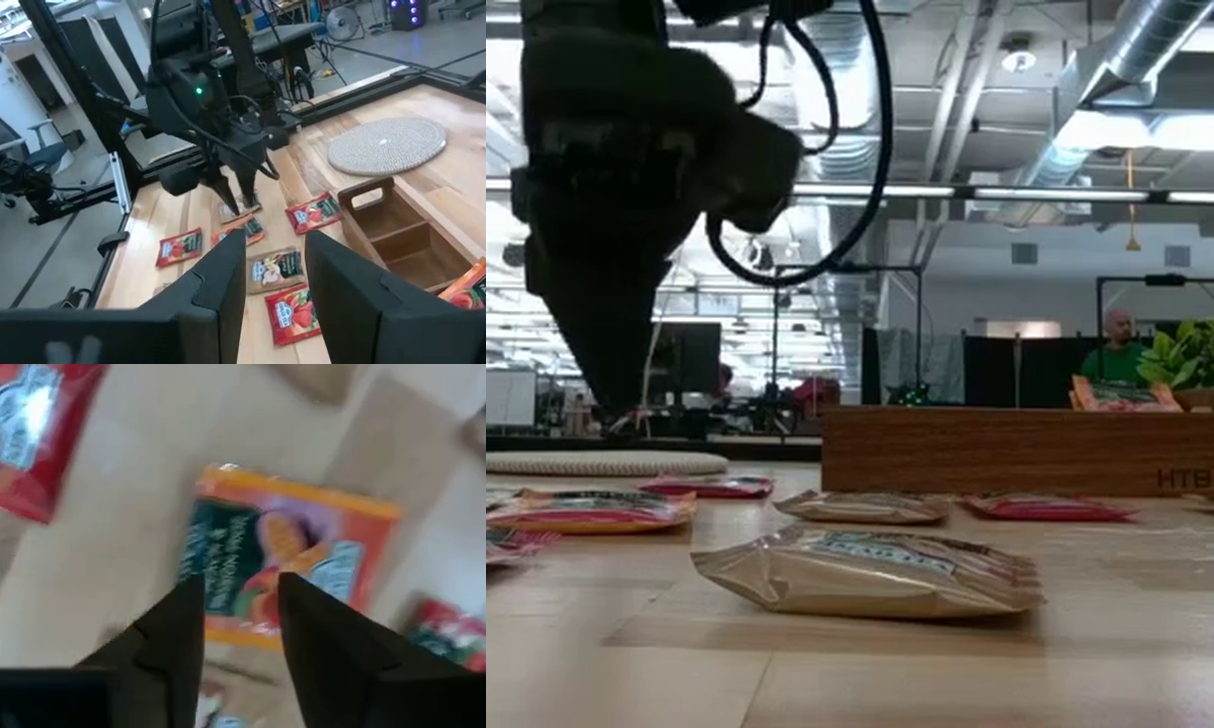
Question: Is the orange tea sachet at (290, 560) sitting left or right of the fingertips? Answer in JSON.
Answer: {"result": "right"}

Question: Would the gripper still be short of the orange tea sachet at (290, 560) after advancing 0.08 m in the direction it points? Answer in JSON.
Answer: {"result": false}

